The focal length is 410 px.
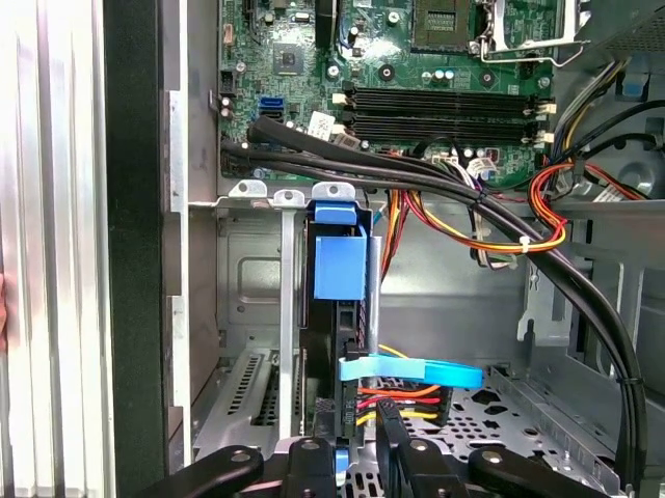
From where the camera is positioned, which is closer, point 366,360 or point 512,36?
point 366,360

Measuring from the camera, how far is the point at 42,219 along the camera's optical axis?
31.4 centimetres

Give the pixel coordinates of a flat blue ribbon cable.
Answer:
(410, 367)

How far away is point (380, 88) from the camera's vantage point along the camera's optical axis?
294mm

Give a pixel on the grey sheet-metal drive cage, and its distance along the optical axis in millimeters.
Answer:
(250,270), 323 millimeters

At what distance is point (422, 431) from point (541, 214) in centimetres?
15.8

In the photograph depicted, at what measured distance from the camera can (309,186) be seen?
0.310m

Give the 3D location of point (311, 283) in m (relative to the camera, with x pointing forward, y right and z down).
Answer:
(0.174, -0.009, 0.013)

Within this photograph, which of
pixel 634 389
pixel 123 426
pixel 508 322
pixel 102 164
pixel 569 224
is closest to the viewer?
pixel 123 426

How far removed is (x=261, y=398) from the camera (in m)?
0.241

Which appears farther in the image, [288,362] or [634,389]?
[634,389]

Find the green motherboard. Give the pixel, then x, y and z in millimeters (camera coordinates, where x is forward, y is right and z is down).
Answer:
(416,62), at (299, 61, -140)

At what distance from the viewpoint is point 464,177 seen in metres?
0.267

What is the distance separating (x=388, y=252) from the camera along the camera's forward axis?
258 mm

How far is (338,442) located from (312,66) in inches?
9.76

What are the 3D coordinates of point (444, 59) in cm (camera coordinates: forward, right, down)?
(29.9, 8.2, -14.3)

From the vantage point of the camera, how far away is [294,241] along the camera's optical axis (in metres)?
0.173

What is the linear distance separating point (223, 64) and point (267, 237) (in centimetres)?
12.9

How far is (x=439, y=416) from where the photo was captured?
18.7cm

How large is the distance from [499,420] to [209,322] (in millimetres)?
202
